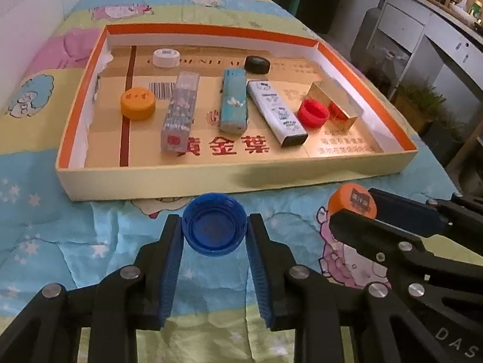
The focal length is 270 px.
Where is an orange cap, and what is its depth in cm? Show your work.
Position in the image: (138, 102)
Opposite edges: (120, 103), (155, 103)
Apparent span = 155 - 120 = 35 px
Actual span ≈ 2.9 cm
Distance from the camera = focal length × actual span / apparent span = 270 × 2.9 / 35 = 22.4 cm
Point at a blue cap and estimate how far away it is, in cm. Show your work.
Position in the image: (215, 220)
Opposite edges: (214, 193), (214, 255)
Apparent span = 255 - 193 = 62 px
Actual span ≈ 3.0 cm
Distance from the camera = focal length × actual span / apparent span = 270 × 3.0 / 62 = 13.1 cm
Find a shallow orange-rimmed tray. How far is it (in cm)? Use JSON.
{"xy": [109, 158], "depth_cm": 18.1}
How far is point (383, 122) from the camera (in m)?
0.245
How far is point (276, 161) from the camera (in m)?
0.161
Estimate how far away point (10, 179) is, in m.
0.150
